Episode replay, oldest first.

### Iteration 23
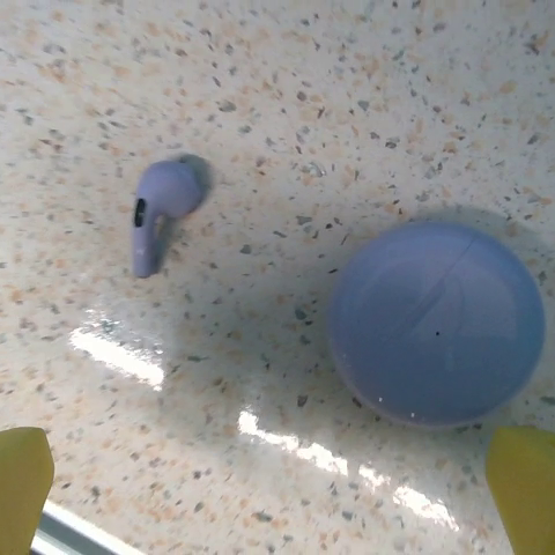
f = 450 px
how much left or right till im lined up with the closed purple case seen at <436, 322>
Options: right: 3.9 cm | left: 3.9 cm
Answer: right: 3.9 cm

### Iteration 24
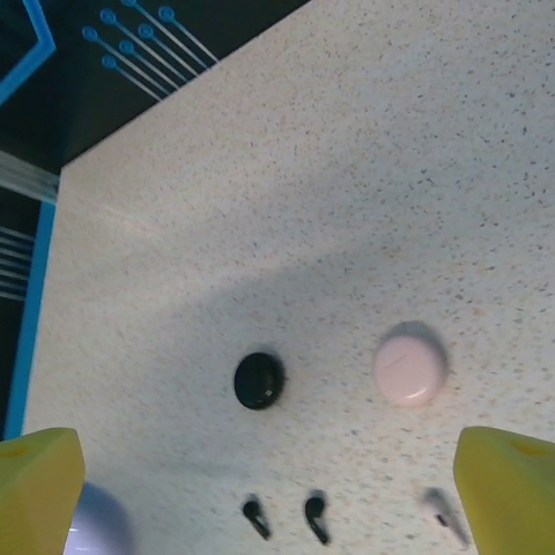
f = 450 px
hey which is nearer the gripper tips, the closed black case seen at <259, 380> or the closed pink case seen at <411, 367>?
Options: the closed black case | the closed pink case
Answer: the closed pink case

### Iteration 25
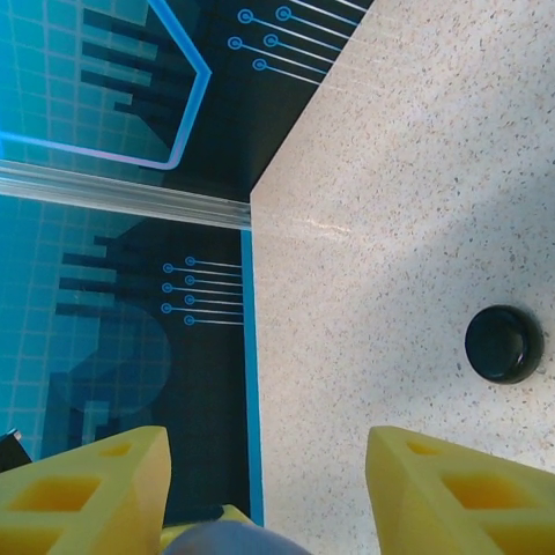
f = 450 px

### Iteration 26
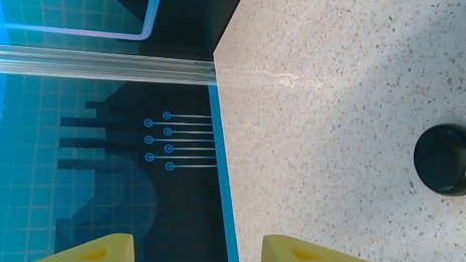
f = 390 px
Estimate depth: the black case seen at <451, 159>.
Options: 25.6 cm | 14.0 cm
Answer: 25.6 cm
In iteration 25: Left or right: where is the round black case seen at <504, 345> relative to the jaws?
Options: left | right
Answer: right
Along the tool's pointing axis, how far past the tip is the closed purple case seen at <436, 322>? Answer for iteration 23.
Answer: 2.1 cm
